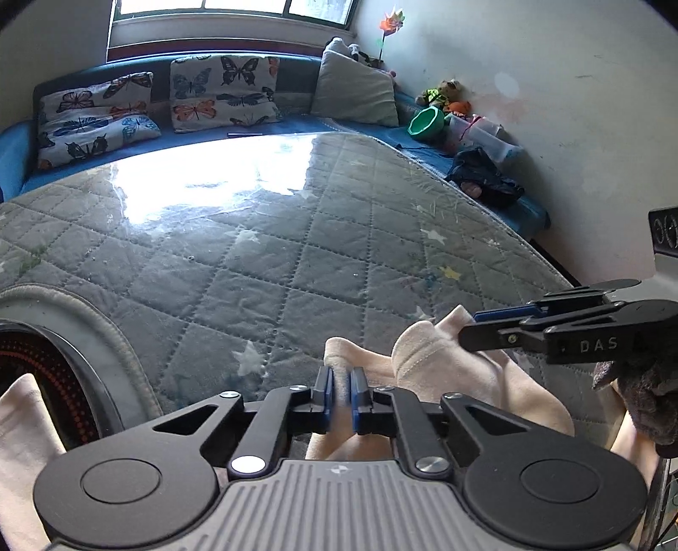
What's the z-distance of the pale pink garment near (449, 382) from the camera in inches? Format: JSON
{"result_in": 6.2}

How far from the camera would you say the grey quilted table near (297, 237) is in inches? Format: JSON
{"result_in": 10.0}

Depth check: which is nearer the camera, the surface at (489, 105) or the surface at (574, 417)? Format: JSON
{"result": "surface at (574, 417)"}

